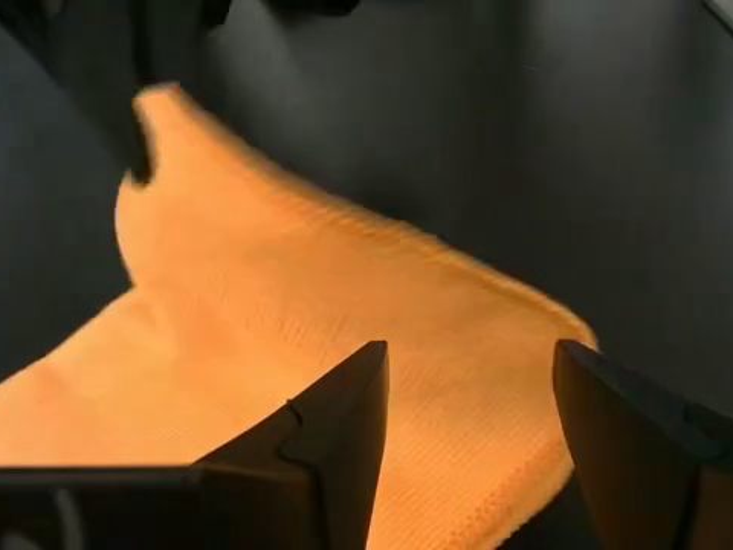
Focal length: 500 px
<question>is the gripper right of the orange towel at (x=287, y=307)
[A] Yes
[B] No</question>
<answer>A</answer>
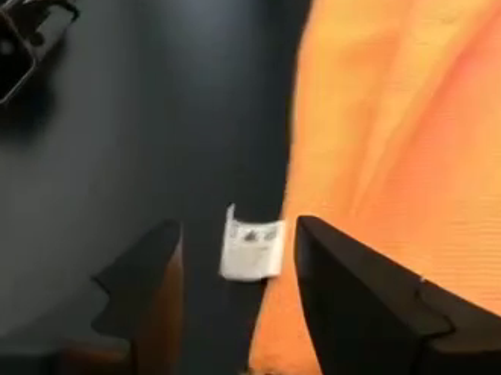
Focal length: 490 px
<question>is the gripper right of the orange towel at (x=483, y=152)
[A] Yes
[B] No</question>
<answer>B</answer>
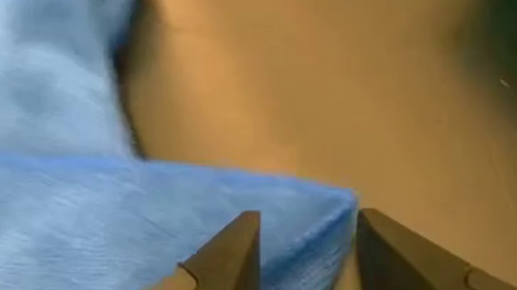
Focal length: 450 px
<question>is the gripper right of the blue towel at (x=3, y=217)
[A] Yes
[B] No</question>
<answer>A</answer>
